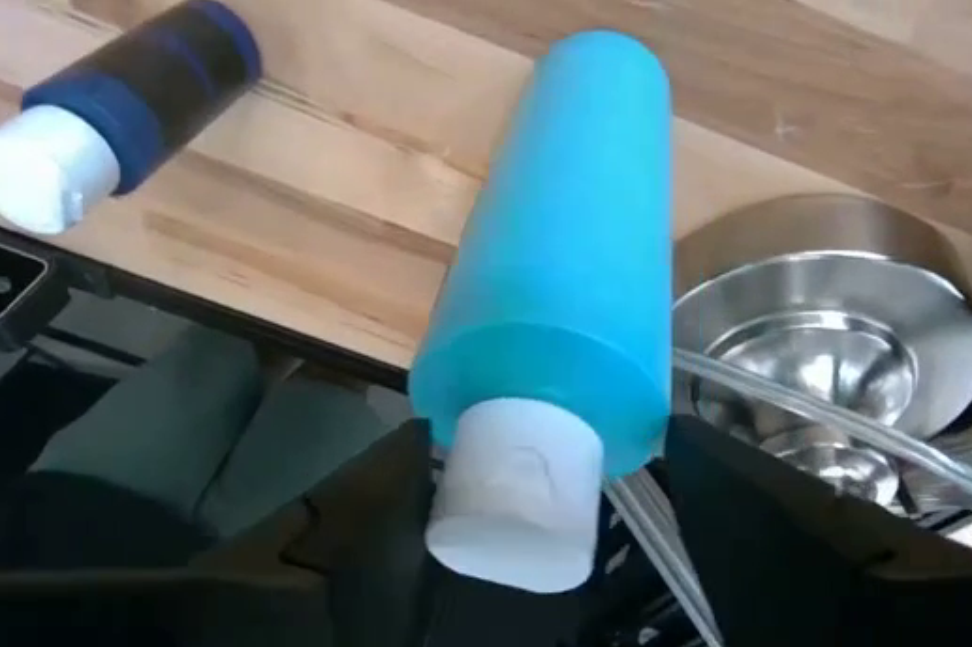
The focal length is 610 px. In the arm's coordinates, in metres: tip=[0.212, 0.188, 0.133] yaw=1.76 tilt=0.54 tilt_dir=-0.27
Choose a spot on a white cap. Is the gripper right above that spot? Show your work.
White cap: at (512, 533)
Going straight down, the gripper lands at: (560, 436)
Offset right in the picture ≈ -0.003 m
Offset up in the picture ≈ 0.011 m (measured parallel to the ground, though from here the point appears below the landing spot)
Picture right, in the arm's axes = (cos(yaw), sin(yaw)) = (cos(1.76), sin(1.76)) = (-0.188, 0.982)
Picture up, in the arm's axes = (-sin(yaw), cos(yaw)) = (-0.982, -0.188)
Move = offset right × picture right + offset up × picture up = -0.003 × (-0.188, 0.982) + 0.011 × (-0.982, -0.188) = (-0.010, -0.005) m
New position = tip + move = (0.212, 0.188) + (-0.010, -0.005) = (0.202, 0.183) m
Distance to move = √((-0.010)² + (-0.005)²) = 0.011 m
Lined up (within 0.02 m)? 0.011 < 0.02, so yes
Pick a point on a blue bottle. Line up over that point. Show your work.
Blue bottle: at (540, 377)
Going straight down, the gripper lands at: (560, 436)
Offset right in the picture ≈ -0.005 m
Offset up in the picture ≈ 0.016 m
Picture right, in the arm's axes = (cos(yaw), sin(yaw)) = (cos(1.76), sin(1.76)) = (-0.188, 0.982)
Picture up, in the arm's axes = (-sin(yaw), cos(yaw)) = (-0.982, -0.188)
Move = offset right × picture right + offset up × picture up = -0.005 × (-0.188, 0.982) + 0.016 × (-0.982, -0.188) = (-0.015, -0.008) m
New position = tip + move = (0.212, 0.188) + (-0.015, -0.008) = (0.197, 0.180) m
Distance to move = √((-0.015)² + (-0.008)²) = 0.017 m
Lined up already (within 0.02 m)? 0.017 < 0.02, so yes
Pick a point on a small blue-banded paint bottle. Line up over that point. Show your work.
Small blue-banded paint bottle: at (126, 104)
Going straight down, the gripper lands at: (560, 436)
Offset right in the picture ≈ -0.134 m
Offset up in the picture ≈ 0.012 m
Picture right, in the arm's axes = (cos(yaw), sin(yaw)) = (cos(1.76), sin(1.76)) = (-0.188, 0.982)
Picture up, in the arm's axes = (-sin(yaw), cos(yaw)) = (-0.982, -0.188)
Move = offset right × picture right + offset up × picture up = -0.134 × (-0.188, 0.982) + 0.012 × (-0.982, -0.188) = (0.013, -0.134) m
New position = tip + move = (0.212, 0.188) + (0.013, -0.134) = (0.225, 0.054) m
Distance to move = √(0.013² + (-0.134)²) = 0.135 m
Lined up already (within 0.02 m)? 0.135 ≥ 0.02, so no
